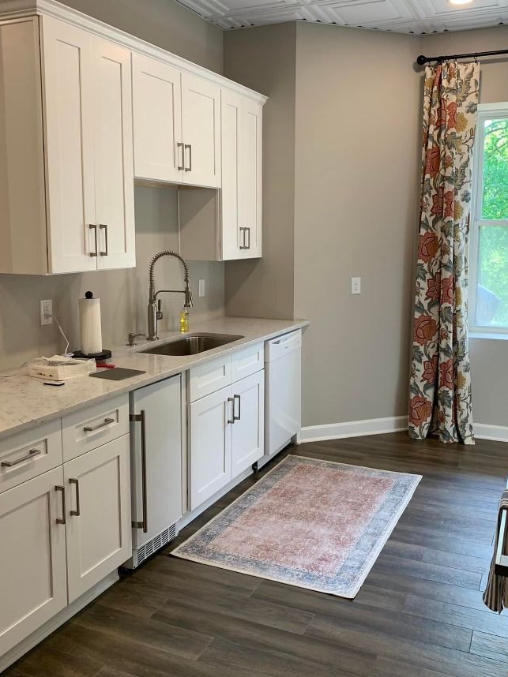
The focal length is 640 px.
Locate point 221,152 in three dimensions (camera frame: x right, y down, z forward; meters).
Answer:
(-0.20, -1.13, 3.84)

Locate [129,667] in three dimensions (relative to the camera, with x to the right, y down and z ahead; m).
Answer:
(-0.43, 1.14, 2.27)

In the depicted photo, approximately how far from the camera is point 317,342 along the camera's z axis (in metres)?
4.58

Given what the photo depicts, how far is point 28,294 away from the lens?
9.46ft

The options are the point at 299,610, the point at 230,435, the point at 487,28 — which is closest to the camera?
the point at 299,610

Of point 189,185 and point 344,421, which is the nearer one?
point 189,185

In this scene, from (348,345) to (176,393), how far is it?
6.47 feet

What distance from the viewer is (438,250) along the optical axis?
4.47 m

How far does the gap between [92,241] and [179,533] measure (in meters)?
1.50

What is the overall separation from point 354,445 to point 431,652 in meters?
2.23

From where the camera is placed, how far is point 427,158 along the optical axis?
174 inches

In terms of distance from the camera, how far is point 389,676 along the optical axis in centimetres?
224

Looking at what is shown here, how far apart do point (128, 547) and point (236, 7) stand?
10.5 ft

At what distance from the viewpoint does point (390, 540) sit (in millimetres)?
3183

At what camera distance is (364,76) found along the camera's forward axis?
4.38 meters

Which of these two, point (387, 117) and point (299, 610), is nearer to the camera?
point (299, 610)

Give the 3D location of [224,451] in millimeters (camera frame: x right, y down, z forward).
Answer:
(-160, 618, 3537)

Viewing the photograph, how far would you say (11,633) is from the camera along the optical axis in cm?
218

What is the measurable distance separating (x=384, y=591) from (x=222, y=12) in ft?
11.4

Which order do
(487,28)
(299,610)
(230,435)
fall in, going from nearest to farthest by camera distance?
1. (299,610)
2. (230,435)
3. (487,28)

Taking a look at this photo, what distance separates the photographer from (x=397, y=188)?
181 inches

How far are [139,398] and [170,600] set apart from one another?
32.6 inches
